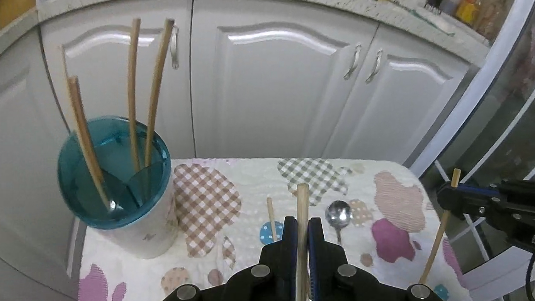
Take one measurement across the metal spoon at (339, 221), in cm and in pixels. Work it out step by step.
Actual size ~ 3.4 cm
Opposite edges: (331, 226), (352, 215)
Size in the image = sqrt((352 - 331)**2 + (226 - 215)**2) = 24 px
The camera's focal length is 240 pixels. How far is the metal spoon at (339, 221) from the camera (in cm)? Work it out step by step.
Depth = focal length * actual size / size in the image = 240 * 3.4 / 24 = 34.0 cm
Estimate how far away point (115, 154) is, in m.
0.21
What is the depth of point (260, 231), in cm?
30.6
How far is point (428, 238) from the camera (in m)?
0.36
